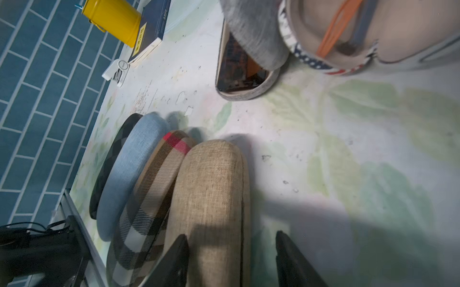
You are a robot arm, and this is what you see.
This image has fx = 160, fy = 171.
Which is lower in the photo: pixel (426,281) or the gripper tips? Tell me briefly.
In the photo, pixel (426,281) appears lower than the gripper tips.
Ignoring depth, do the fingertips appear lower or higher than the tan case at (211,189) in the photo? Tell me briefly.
The fingertips are lower in the photo.
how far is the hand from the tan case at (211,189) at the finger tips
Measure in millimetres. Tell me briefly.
That's about 31 mm.
